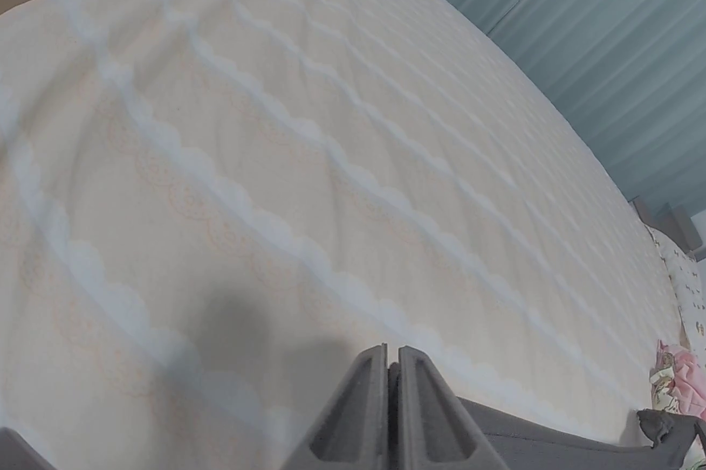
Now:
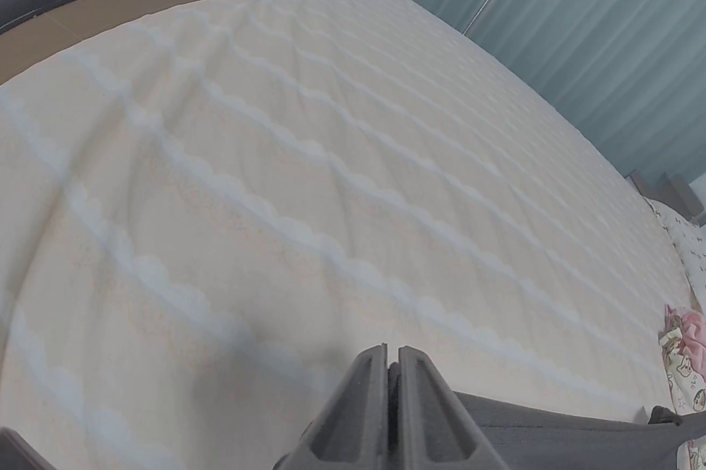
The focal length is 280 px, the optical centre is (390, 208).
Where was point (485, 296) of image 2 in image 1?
[488, 327]
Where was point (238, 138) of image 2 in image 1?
[220, 106]
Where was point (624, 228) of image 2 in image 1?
[626, 256]
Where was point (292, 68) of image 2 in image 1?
[299, 36]
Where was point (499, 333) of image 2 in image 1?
[500, 372]
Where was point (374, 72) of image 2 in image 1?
[390, 55]
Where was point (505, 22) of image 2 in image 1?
[528, 28]
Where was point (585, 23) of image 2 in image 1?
[610, 41]
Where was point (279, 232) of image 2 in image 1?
[250, 229]
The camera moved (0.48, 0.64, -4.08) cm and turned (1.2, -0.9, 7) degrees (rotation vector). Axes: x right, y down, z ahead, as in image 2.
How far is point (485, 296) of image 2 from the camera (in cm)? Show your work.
Match in image 1: (488, 327)
Lens distortion: too large to triangulate
Estimated depth ≈ 23.3 cm
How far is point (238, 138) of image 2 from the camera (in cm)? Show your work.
Match in image 1: (220, 106)
Lens distortion: too large to triangulate
Estimated depth ≈ 20.7 cm
